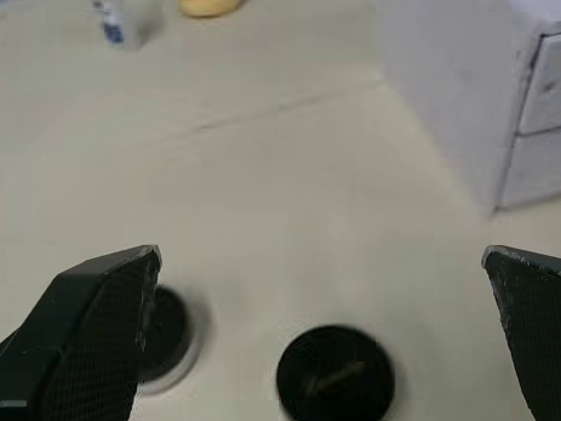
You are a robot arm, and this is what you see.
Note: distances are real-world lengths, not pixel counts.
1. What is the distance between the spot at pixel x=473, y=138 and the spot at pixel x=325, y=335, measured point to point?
5.6 in
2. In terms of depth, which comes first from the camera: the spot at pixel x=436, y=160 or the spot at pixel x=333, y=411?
the spot at pixel x=333, y=411
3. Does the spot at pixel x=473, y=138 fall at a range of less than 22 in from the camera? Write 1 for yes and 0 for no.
1
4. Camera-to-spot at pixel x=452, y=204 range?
12.0 in
